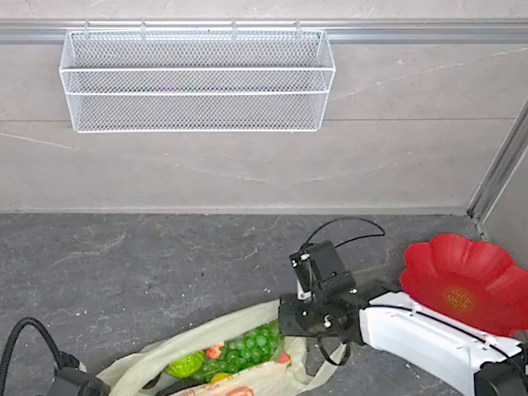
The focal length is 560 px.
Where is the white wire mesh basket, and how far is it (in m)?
(129, 88), 0.901 m
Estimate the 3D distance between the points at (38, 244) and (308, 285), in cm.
63.9
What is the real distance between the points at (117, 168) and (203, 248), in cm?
24.7
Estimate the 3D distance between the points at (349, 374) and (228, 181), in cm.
47.2
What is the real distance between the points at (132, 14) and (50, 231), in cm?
49.0
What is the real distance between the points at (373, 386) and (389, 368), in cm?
5.0
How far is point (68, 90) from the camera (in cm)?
89.5
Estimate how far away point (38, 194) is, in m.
1.234
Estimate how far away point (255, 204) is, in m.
1.262
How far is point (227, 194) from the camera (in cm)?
123.2
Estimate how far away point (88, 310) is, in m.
1.069
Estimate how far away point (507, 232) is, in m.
1.193
